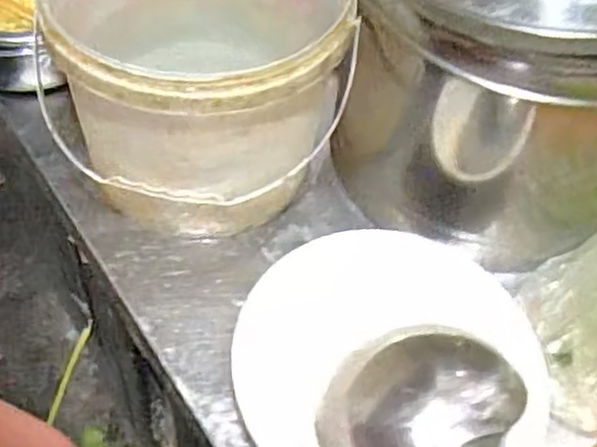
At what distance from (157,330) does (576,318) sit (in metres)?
0.308

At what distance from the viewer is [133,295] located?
0.557m

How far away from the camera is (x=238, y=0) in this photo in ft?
2.027

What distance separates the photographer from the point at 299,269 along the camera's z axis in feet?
1.686

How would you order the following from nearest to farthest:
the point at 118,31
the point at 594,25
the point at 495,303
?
the point at 594,25 → the point at 495,303 → the point at 118,31

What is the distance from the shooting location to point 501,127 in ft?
1.823

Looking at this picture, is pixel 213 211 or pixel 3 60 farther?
pixel 3 60

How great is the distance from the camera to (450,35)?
1.415 ft

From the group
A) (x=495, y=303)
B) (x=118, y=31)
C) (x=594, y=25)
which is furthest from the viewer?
(x=118, y=31)

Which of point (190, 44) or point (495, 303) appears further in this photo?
point (190, 44)

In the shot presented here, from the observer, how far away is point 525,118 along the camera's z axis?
1.785 ft

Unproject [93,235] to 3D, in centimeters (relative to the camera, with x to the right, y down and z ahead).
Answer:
(-16.9, 0.8, 58.8)

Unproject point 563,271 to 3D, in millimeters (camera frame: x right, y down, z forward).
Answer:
(208, 36, 570)

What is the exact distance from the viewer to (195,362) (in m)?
0.527

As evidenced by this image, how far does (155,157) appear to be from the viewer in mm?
505

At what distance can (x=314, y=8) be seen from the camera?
58.5 cm

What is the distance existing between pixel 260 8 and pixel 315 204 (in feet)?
0.597

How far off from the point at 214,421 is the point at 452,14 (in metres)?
0.314

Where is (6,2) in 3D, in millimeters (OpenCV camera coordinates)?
(-276, -209, 647)

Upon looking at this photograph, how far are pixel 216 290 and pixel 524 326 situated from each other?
23.1cm

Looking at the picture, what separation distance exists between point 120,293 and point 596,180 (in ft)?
1.259

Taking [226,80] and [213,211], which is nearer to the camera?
[226,80]

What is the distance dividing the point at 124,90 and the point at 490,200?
322 mm
